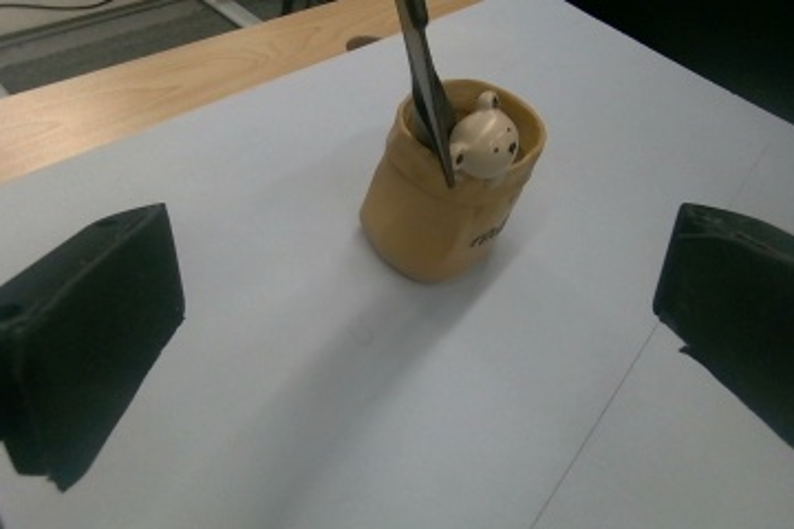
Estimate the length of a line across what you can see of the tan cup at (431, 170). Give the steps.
True span ≈ 6.8 cm
Edge pixels: (386, 148), (511, 210)
Apparent span = √((511 − 386)² + (210 − 148)²) = 140 px
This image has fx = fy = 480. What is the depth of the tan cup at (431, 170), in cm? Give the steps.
Depth = focal length × true span / apparent span = 480 × 6.8 / 140 = 23.3 cm
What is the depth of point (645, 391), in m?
0.246
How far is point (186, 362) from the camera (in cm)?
21.1
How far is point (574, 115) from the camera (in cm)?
39.5
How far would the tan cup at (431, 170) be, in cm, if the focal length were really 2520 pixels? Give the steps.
Depth = focal length × true span / apparent span = 2520 × 6.8 / 140 = 122.4 cm
